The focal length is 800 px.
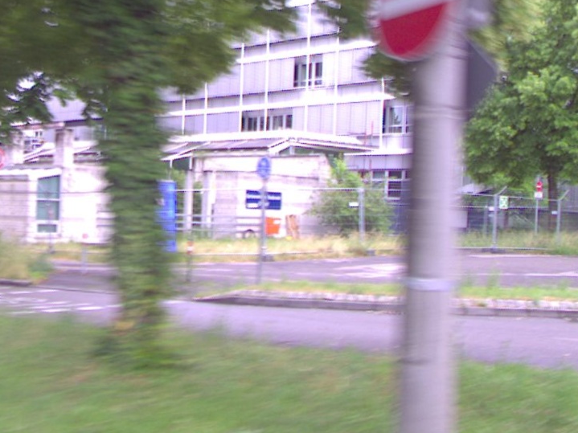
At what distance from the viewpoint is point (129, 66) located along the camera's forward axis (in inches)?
241

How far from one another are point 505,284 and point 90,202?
70.6ft

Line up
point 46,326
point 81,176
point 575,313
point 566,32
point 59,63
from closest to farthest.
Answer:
point 46,326
point 59,63
point 575,313
point 81,176
point 566,32

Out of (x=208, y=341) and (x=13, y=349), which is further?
(x=208, y=341)

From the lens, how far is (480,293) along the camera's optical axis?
47.9ft

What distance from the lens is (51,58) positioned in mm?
8286

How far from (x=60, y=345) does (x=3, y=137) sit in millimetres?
13937

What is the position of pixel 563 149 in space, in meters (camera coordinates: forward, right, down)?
(35.38, 11.06, -2.63)

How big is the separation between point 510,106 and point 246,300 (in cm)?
2216

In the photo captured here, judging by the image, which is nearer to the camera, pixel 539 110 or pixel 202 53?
pixel 202 53

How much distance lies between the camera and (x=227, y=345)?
7.51 metres

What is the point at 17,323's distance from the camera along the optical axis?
8.37 m

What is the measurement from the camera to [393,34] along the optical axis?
4017 millimetres

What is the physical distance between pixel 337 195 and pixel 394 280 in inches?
825

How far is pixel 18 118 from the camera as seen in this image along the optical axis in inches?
776

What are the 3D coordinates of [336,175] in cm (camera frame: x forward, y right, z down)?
(4080, 220, -197)

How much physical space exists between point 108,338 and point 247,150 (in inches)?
1430

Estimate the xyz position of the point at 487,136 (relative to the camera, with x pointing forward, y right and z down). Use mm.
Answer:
(35087, 8027, -3188)

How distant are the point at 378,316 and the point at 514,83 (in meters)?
24.7

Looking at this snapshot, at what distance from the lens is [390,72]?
179 ft

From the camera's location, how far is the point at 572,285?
1636 centimetres

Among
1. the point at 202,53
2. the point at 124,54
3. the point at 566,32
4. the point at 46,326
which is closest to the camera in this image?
the point at 124,54

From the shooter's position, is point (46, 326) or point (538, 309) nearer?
point (46, 326)
